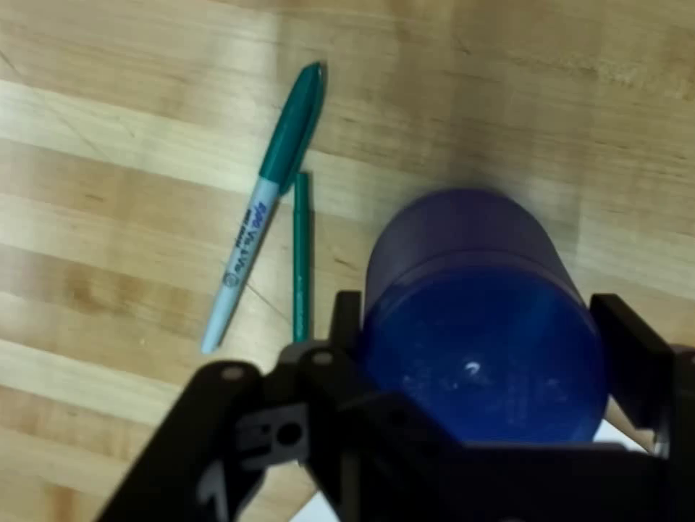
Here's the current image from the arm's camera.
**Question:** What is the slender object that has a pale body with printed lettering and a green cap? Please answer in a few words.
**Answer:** A marker pen

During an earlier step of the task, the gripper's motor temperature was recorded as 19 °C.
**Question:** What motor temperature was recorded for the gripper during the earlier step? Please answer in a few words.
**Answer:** 19 °C

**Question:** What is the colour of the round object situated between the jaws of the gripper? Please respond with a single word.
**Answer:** Blue

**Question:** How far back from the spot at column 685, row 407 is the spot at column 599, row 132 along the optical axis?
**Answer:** About 119 millimetres further away.

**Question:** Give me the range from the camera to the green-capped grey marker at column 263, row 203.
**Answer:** Roughly 235 millimetres.

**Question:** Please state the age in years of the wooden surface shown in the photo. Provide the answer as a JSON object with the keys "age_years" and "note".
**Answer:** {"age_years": null, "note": "The age of the wooden surface cannot be determined from the photo."}

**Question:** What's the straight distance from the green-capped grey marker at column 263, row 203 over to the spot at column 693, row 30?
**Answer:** ~186 millimetres

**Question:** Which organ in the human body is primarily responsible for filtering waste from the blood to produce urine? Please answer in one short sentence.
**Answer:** The kidneys filter waste from the blood to produce urine.

